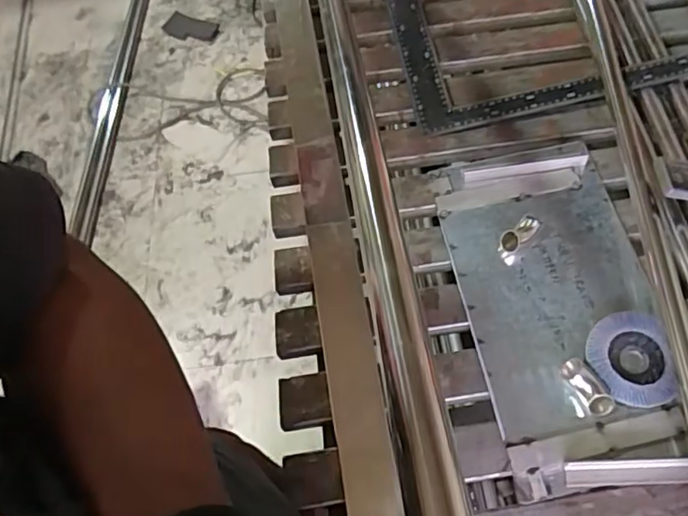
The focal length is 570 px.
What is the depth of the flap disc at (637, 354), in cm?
57.7
